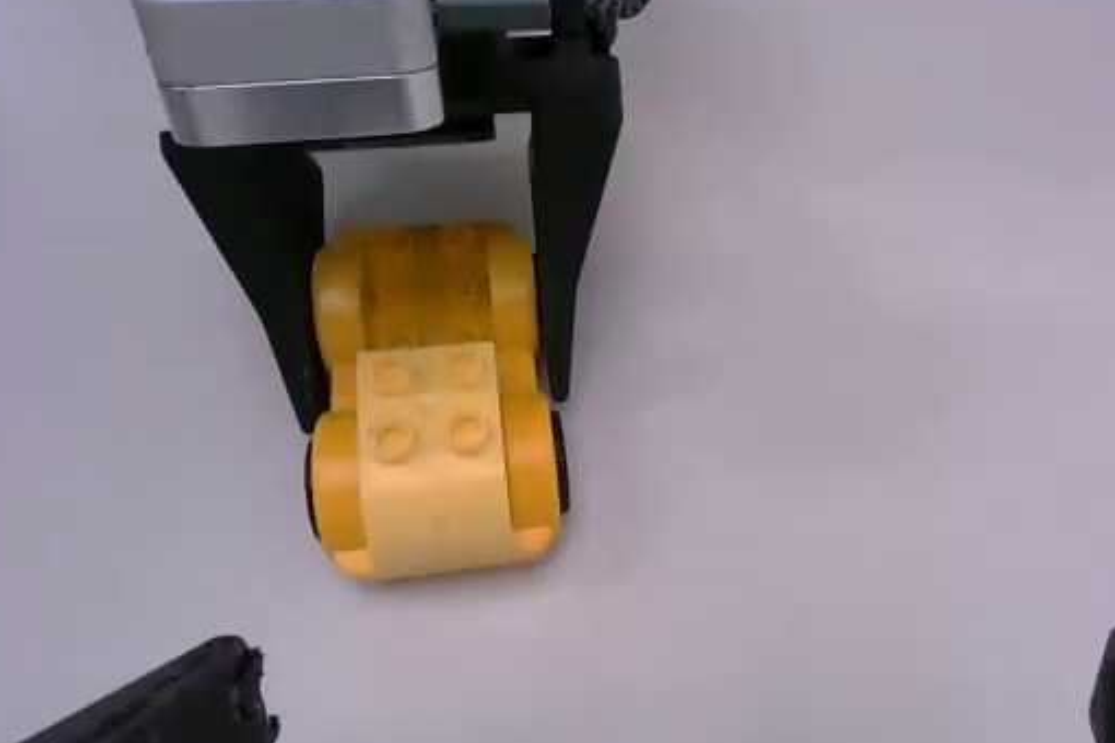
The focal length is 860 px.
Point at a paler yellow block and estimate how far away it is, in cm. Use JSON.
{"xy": [436, 457], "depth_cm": 19.1}
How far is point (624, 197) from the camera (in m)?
0.279
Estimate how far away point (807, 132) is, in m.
0.303
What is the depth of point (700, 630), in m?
0.218
